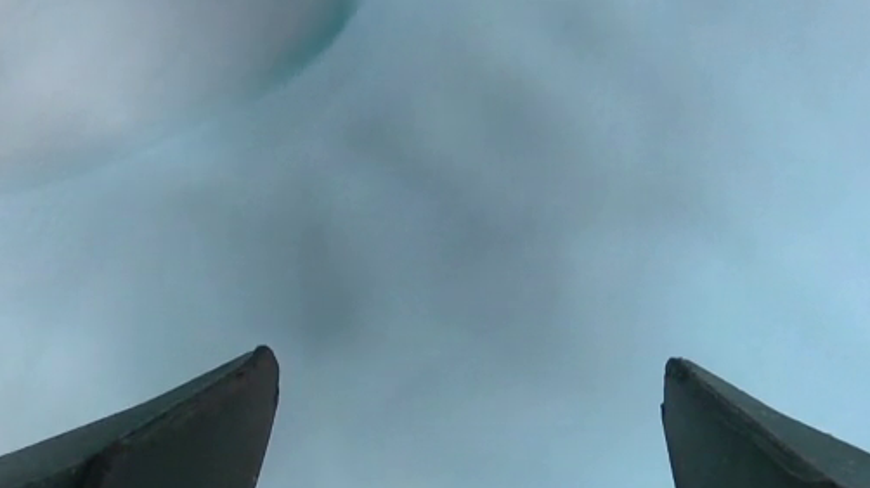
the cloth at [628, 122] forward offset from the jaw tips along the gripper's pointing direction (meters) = 0.090
